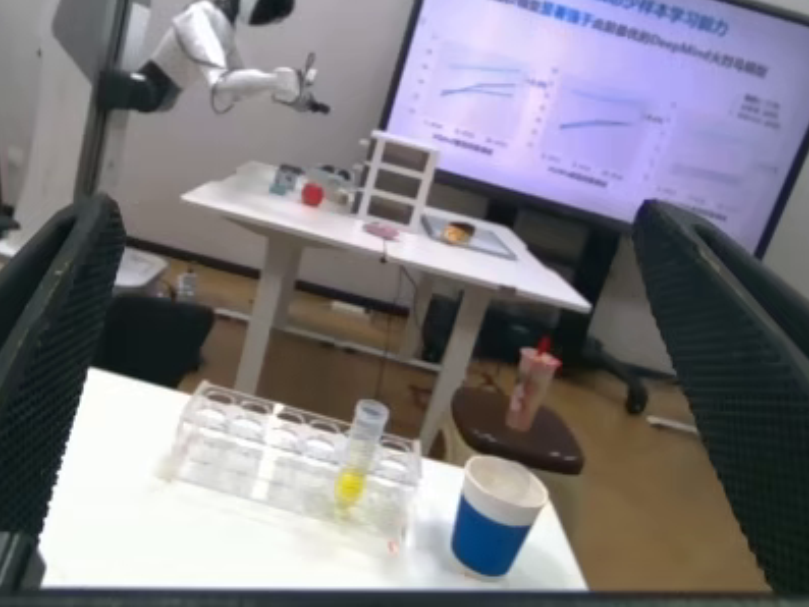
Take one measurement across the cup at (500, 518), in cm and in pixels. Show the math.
Actual span ≈ 6.6 cm
Edges: (459, 511), (533, 525)
Apparent span = √((533 - 459)² + (525 - 511)²) = 75 px
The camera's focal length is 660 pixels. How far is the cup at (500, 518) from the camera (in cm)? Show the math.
Depth = focal length × actual span / apparent span = 660 × 6.6 / 75 = 58.1 cm
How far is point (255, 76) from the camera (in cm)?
192.3
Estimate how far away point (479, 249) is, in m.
2.208
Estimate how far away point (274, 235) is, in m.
1.899
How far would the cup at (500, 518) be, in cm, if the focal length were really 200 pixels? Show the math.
Depth = focal length × actual span / apparent span = 200 × 6.6 / 75 = 17.6 cm
